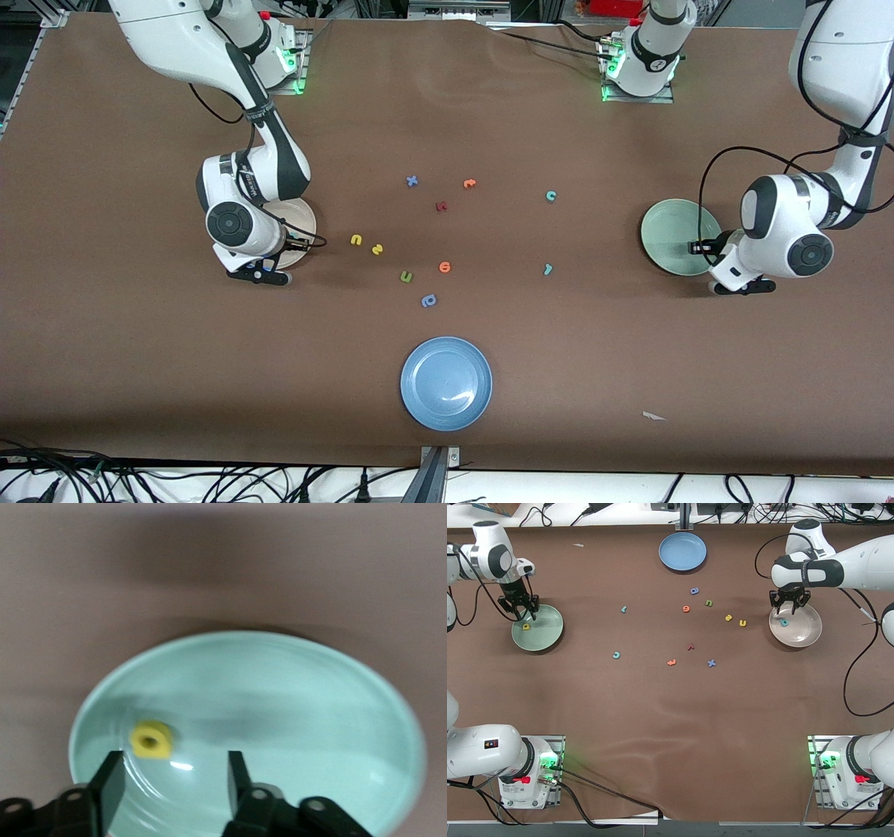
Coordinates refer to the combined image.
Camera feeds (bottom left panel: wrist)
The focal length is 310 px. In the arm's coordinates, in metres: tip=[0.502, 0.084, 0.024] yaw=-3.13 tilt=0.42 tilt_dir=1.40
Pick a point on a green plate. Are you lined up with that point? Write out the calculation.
Green plate: at (295, 694)
Going straight down, the gripper lands at: (181, 729)
Gap right in the image ≈ 0.065 m
Gap up in the image ≈ 0.028 m
Image right, in the arm's axes = (cos(yaw), sin(yaw)) = (cos(-3.13), sin(-3.13)) = (-1.000, -0.012)
Image up, in the arm's axes = (-sin(yaw), cos(yaw)) = (0.012, -1.000)
Move = gap right * image right + gap up * image up = 0.065 * (-1.000, -0.012) + 0.028 * (0.012, -1.000) = (-0.065, -0.029) m
New position = tip + move = (0.502, 0.084) + (-0.065, -0.029) = (0.437, 0.055) m
Distance to move = sqrt((-0.065)^2 + (-0.029)^2) = 0.071 m
Lined up (within 0.02 m)? 0.071 >= 0.02, so no
